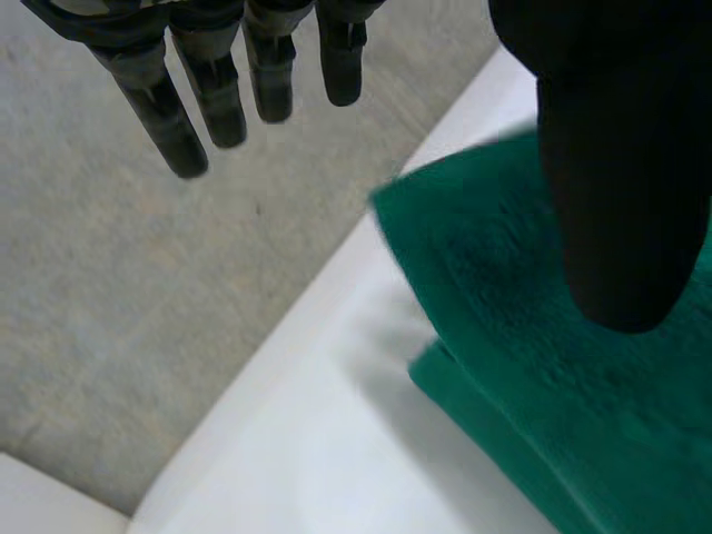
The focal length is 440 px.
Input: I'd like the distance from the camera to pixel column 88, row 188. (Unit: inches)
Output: Close to 17.8 in.
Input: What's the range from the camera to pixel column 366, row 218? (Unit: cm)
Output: 52.1 cm.
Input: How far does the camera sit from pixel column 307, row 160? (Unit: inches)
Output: Roughly 20.1 in.
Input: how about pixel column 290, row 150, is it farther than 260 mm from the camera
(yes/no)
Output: Yes.
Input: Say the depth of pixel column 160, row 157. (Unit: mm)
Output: Approximately 469 mm.
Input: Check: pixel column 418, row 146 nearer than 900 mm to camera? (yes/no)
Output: Yes.
